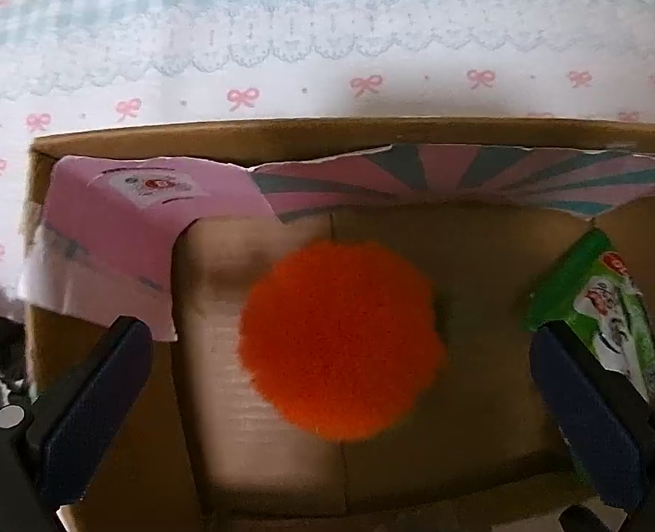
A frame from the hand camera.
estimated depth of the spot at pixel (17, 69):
20.4 cm.
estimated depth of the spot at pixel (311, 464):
20.5 cm.
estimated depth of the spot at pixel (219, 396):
20.4 cm.
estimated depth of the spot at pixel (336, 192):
17.0 cm.
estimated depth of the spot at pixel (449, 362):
20.6 cm.
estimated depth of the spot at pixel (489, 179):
16.2 cm.
